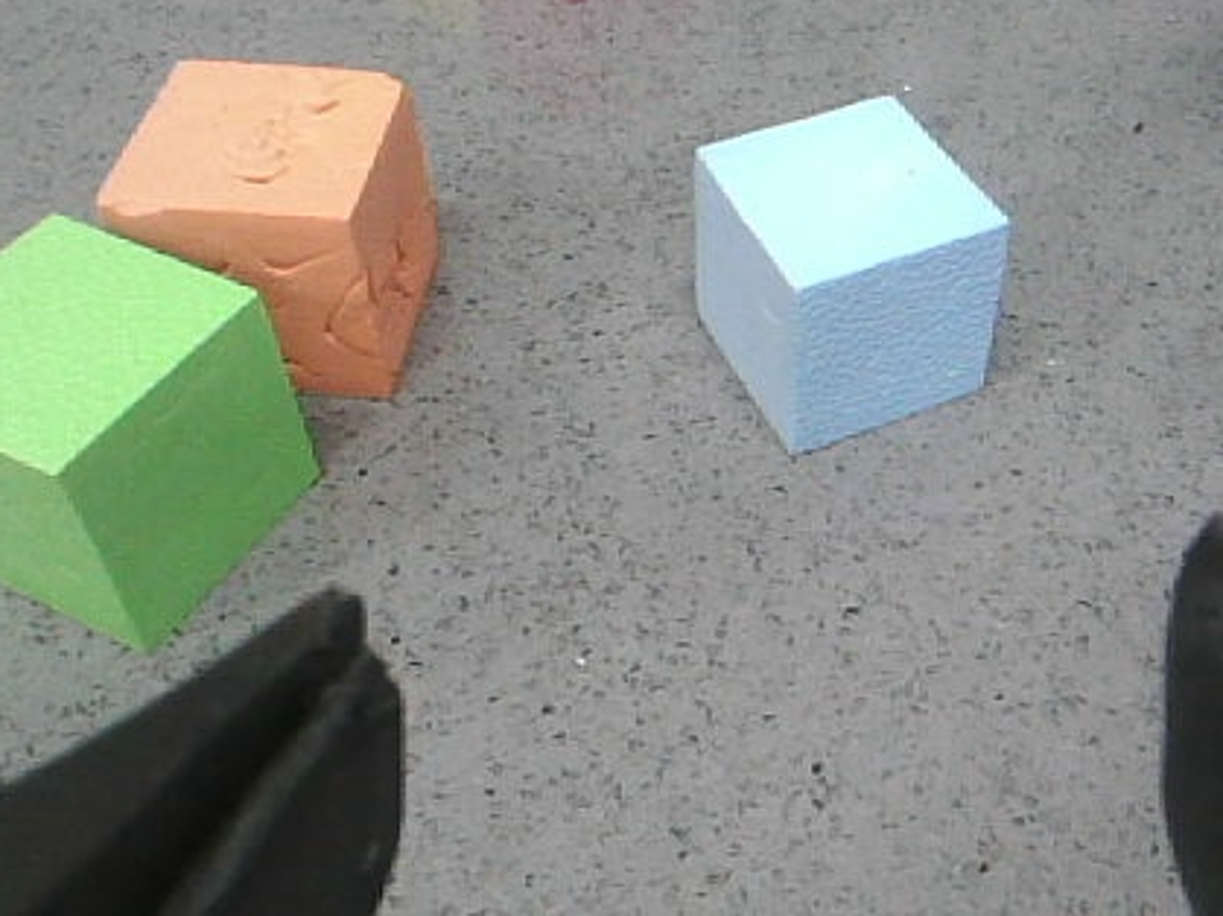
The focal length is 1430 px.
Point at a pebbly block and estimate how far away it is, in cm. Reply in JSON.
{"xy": [275, 173], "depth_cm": 34.2}
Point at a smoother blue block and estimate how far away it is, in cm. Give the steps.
Location: (847, 246)
Edges: (811, 119), (896, 419)
Span in pixels = √((896 − 811)² + (419 − 119)²) = 312 px
Actual span ≈ 8.1 cm
Distance = focal length × actual span ÷ span in pixels = 1430 × 8.1 ÷ 312 = 37.1 cm
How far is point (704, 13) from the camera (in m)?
0.514
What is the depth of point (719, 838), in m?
0.296
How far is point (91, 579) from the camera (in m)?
0.305
